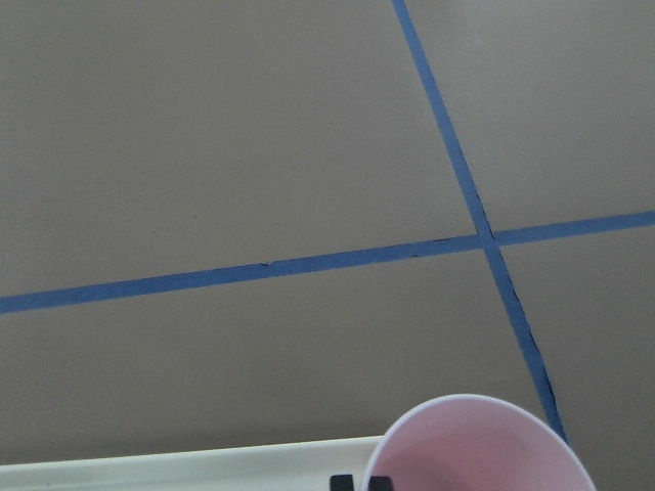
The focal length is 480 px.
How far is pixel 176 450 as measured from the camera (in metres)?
0.226

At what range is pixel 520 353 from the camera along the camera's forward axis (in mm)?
257

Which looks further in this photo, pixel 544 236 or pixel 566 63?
pixel 566 63

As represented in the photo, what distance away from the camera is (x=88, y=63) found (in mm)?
344

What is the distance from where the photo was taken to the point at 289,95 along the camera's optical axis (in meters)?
0.339

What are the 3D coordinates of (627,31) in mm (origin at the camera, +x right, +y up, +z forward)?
(249, 180, 392)

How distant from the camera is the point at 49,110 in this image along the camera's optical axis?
0.322 meters

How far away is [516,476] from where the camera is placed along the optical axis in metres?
0.195

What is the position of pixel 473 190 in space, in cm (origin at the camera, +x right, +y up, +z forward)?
(9.4, 3.7, 30.7)

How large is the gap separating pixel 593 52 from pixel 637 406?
0.276m

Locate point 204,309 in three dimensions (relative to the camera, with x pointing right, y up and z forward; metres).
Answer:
(-0.068, -0.033, 0.261)

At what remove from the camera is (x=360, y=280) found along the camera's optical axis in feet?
0.897

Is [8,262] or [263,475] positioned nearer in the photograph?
[263,475]

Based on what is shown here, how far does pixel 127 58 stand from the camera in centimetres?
34.9

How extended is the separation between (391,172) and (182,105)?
0.152m

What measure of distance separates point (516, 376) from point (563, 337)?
38 mm

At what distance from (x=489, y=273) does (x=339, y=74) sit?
18.3 cm

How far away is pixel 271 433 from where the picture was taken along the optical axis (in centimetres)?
23.2

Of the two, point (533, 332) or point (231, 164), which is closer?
point (533, 332)

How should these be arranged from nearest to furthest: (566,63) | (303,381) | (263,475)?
(263,475)
(303,381)
(566,63)

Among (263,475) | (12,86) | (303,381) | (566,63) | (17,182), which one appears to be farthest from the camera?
(566,63)

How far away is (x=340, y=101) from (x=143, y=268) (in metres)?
0.176

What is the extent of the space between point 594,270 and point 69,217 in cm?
31.5
